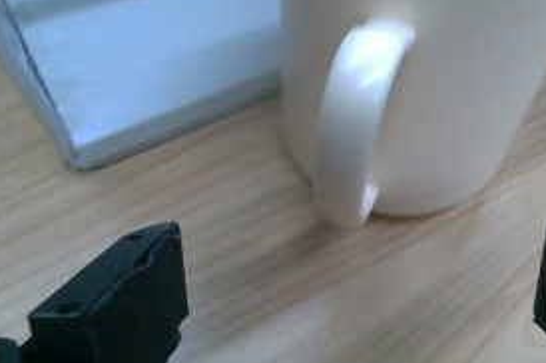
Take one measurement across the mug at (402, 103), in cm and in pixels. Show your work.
Physical span ~ 7.8 cm
Edge pixels: (281, 103), (529, 103)
Span in pixels = 529 - 281 = 248 px
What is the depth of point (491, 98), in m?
0.116
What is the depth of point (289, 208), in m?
0.157
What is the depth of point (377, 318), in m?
0.136
